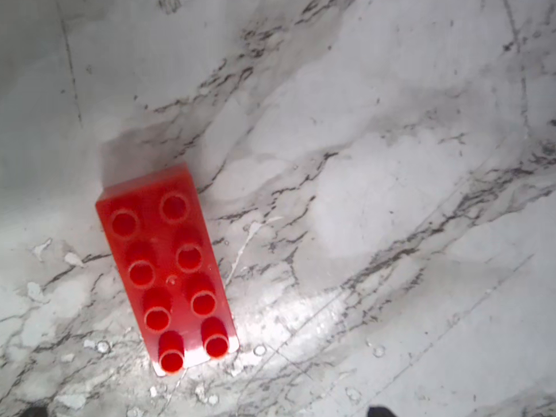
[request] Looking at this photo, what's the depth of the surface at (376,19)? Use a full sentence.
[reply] The surface at (376,19) sits 5.3 inches from the camera.
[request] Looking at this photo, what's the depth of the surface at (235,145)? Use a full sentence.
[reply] The surface at (235,145) sits 5.1 inches from the camera.
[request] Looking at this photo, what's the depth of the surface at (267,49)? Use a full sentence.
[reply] The surface at (267,49) sits 4.9 inches from the camera.
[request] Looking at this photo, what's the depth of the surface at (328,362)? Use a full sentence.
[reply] The surface at (328,362) sits 6.6 inches from the camera.
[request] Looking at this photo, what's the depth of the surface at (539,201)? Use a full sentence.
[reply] The surface at (539,201) sits 6.8 inches from the camera.
